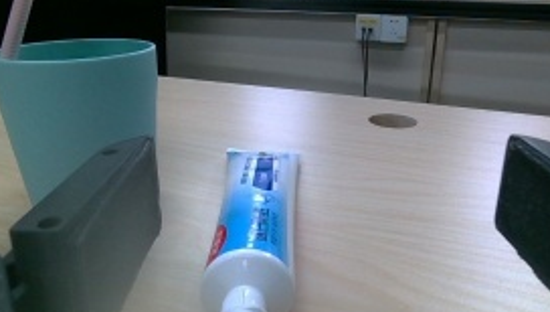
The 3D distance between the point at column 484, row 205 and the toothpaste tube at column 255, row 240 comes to 0.173 m.
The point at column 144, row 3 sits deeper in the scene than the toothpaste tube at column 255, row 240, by 1.283 m.
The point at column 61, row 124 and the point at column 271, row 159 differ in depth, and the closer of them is the point at column 61, row 124.
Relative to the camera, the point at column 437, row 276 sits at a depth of 0.216 m.
